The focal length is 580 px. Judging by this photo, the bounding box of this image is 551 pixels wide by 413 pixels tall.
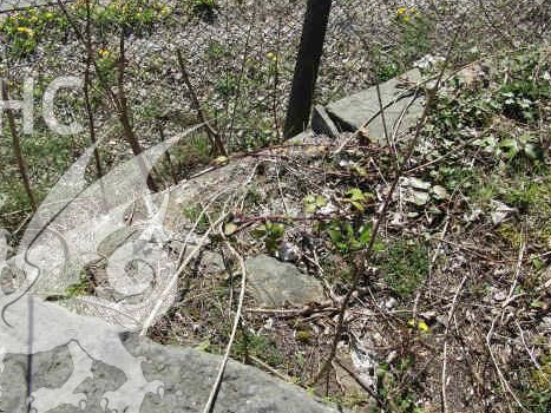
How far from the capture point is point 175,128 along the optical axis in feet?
13.3

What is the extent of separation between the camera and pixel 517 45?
391cm

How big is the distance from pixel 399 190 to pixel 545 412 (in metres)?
1.20

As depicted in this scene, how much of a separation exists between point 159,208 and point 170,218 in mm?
123

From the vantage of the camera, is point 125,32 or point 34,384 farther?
point 125,32

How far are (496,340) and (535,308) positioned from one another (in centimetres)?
23

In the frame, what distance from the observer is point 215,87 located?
430 cm

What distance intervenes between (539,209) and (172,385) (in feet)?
6.07

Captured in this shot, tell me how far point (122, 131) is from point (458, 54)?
7.67ft

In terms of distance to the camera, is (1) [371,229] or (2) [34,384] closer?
(2) [34,384]

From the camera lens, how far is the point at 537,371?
7.29 feet

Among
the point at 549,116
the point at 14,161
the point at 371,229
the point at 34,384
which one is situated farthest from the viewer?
the point at 14,161

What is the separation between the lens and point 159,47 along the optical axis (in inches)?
182

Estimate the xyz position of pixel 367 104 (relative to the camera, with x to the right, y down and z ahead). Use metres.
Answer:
(0.55, -0.60, 3.47)

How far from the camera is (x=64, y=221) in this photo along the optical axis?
304cm

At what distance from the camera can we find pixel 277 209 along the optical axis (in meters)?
2.92

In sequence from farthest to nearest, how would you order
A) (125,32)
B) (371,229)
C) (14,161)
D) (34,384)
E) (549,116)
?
(125,32) > (14,161) > (549,116) > (371,229) > (34,384)

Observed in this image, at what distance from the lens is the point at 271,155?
3170mm

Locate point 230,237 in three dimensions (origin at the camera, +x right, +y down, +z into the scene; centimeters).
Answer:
(-21, 15, 274)

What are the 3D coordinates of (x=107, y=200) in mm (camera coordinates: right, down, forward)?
(-924, -35, 3227)

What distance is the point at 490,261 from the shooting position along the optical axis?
2586 mm

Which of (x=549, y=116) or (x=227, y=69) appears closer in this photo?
(x=549, y=116)

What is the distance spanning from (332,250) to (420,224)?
17.8 inches
